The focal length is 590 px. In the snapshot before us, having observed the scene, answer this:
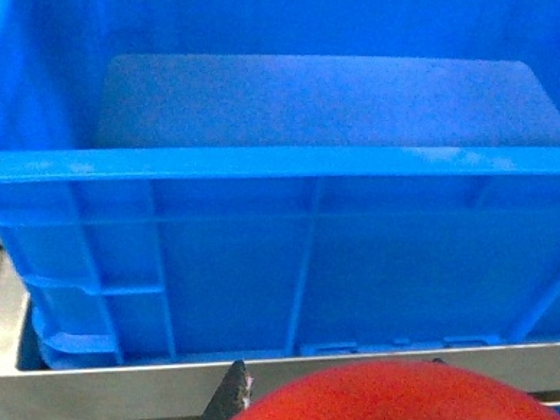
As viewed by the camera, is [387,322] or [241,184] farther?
[387,322]

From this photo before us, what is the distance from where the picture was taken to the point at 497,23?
0.539 m

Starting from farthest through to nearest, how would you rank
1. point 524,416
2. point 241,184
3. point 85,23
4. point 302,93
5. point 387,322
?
point 302,93 → point 85,23 → point 387,322 → point 241,184 → point 524,416

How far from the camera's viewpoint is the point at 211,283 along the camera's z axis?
0.881ft

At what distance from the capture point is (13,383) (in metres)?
0.296

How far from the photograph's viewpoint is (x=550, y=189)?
24.6cm

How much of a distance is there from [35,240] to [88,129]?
211 millimetres

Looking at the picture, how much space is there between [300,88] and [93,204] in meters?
0.322

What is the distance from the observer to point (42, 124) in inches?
12.49

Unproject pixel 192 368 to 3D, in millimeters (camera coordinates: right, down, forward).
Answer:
(-46, 84, 304)

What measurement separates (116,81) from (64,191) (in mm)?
303

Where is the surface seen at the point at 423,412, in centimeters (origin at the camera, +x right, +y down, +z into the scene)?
(1.9, 2.6, 7.4)

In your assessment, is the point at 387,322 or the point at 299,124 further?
the point at 299,124

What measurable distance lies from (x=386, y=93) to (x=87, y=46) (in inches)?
9.77

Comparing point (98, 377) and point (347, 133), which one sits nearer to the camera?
point (98, 377)

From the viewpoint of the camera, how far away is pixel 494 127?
1.669 ft

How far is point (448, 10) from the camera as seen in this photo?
0.524 meters

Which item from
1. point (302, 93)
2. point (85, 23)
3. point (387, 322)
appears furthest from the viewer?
point (302, 93)

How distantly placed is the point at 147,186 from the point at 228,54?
34.0cm

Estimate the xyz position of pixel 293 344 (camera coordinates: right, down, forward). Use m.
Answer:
(0.008, 0.074, 0.318)

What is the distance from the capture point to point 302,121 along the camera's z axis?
49.0 cm

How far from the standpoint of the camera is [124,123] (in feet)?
1.534
